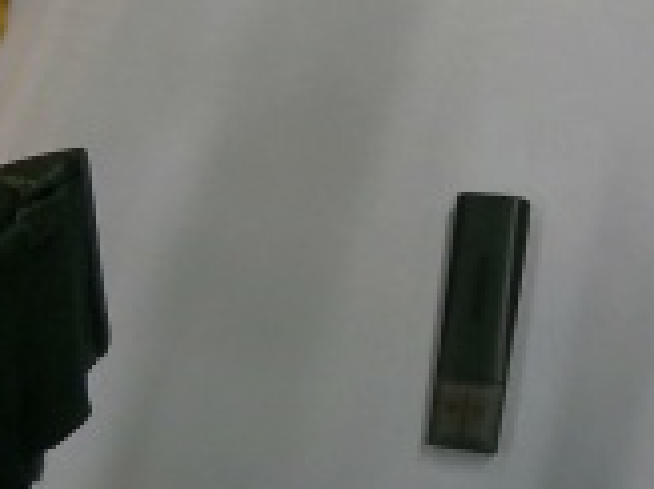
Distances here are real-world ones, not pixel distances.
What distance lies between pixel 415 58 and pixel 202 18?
6.6 centimetres

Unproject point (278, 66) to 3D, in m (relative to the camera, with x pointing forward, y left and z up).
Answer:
(0.248, 0.013, 0.051)

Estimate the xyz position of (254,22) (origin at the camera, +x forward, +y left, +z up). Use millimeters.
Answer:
(254, 21, 65)

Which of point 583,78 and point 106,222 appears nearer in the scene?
point 583,78

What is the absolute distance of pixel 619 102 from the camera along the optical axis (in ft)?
0.717

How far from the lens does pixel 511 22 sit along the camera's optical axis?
0.233 meters

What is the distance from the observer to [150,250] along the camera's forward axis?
9.55 inches

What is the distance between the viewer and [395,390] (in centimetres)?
21.5

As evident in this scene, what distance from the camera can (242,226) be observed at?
23.7 centimetres

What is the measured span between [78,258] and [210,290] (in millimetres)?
149

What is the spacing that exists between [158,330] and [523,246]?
9.6 cm

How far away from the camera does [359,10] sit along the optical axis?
0.246m

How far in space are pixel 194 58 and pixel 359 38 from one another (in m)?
0.049

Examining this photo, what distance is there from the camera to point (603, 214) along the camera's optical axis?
0.696 feet

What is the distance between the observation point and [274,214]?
236mm

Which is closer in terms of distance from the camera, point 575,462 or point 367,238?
point 575,462

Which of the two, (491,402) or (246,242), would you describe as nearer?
(491,402)
